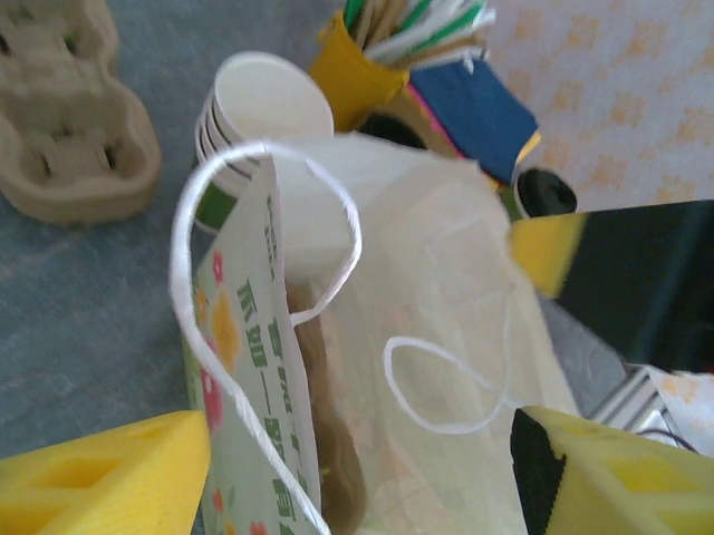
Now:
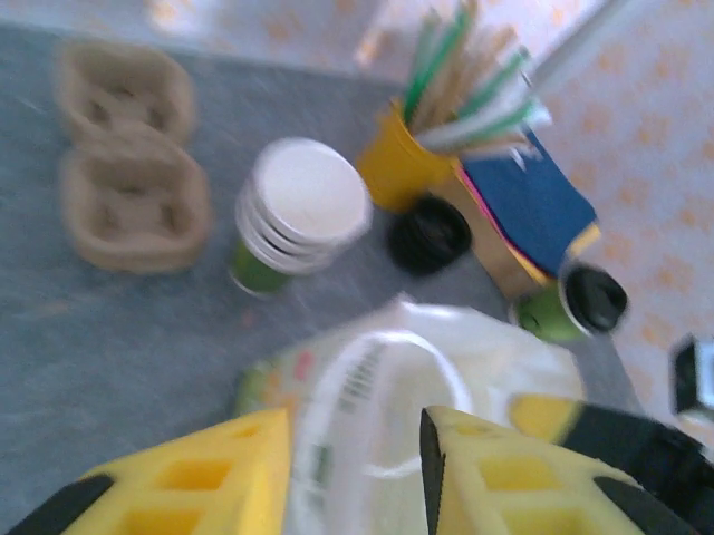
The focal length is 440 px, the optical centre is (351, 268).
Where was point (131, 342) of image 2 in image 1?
[96, 299]
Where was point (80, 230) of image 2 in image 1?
[16, 178]
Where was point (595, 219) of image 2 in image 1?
[536, 127]
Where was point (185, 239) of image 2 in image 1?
[139, 178]
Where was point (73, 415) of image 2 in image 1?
[49, 381]
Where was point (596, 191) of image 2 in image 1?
[533, 99]
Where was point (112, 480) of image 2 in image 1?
on the gripper
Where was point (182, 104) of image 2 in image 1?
[102, 26]
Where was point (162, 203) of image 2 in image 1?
[102, 144]
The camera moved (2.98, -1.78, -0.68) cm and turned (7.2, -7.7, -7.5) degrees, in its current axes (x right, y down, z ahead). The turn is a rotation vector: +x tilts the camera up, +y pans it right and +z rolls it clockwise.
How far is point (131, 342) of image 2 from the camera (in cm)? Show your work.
Same point in image 1: (96, 299)
Lens distortion: small
Without the rotation = (96, 299) rotated by (-7.2, 7.7, 7.5) degrees = (162, 323)
Parallax in x = 162 - 131 = 31 px
Pixels from centre = 162 - 351 = -189 px
Depth = (focal length * move right - pixels from centre * move ahead) / parallax = (440 * 2.98 - (-189) * (-0.68)) / 31 = (1311.2 - 128.52) / 31 = 1182.68 / 31 = 38.2 cm
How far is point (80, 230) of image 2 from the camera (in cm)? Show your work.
Same point in image 1: (16, 178)
Lens distortion: small
Without the rotation = (16, 178) rotated by (-7.2, 7.7, 7.5) degrees = (116, 205)
Parallax in x = 116 - 80 = 36 px
Pixels from centre = 116 - 351 = -235 px
Depth = (focal length * move right - pixels from centre * move ahead) / parallax = (440 * 2.98 - (-235) * (-0.68)) / 36 = (1311.2 - 159.8) / 36 = 1151.4 / 36 = 32.0 cm
